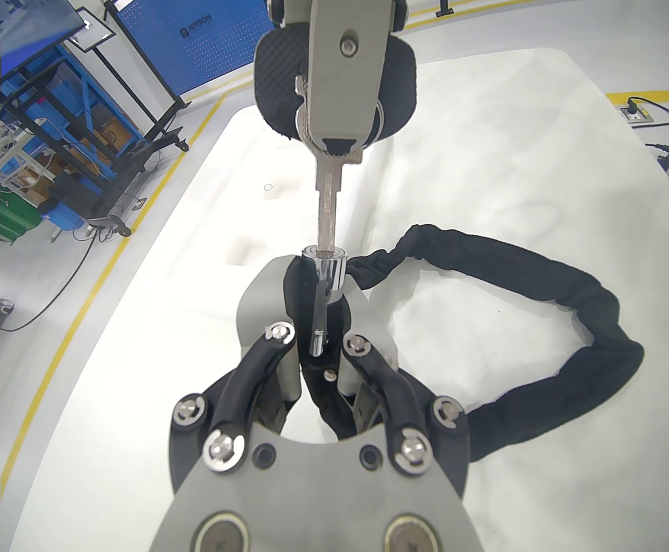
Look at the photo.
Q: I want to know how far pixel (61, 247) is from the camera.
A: 2088 mm.
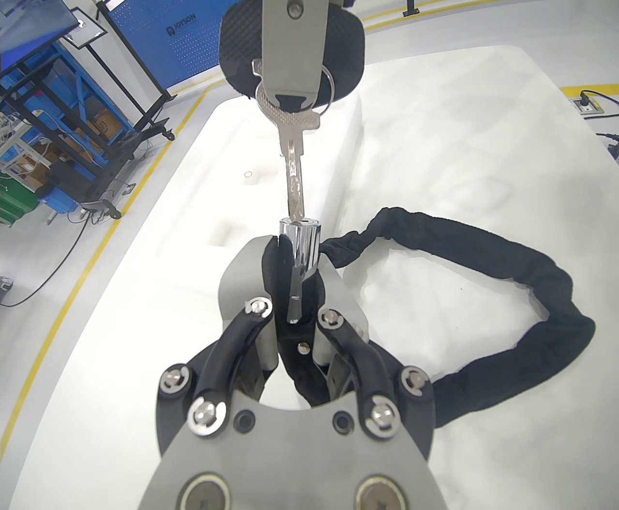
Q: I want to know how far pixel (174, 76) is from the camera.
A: 2761 mm.
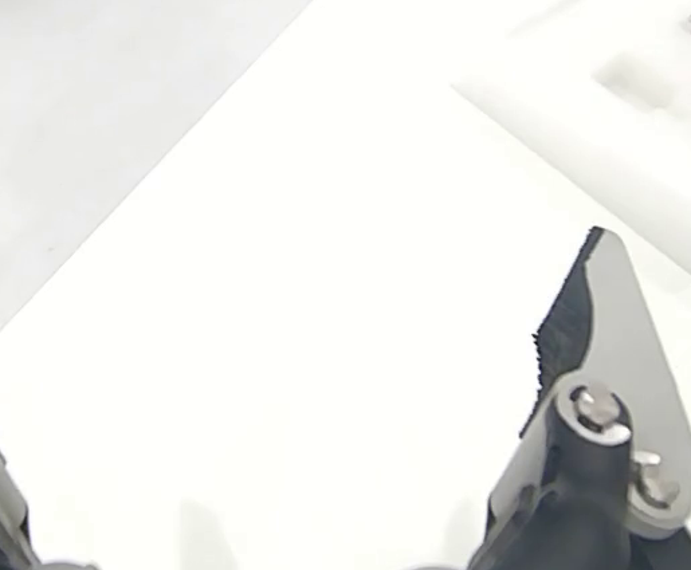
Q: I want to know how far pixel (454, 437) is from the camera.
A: 332 mm.
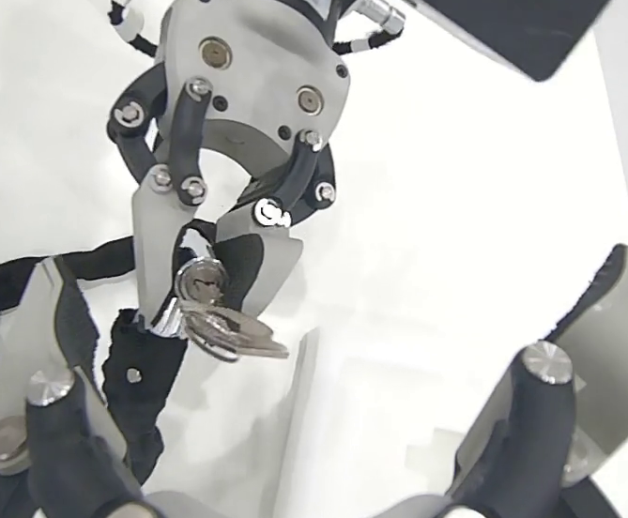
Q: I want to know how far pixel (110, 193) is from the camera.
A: 326 mm.
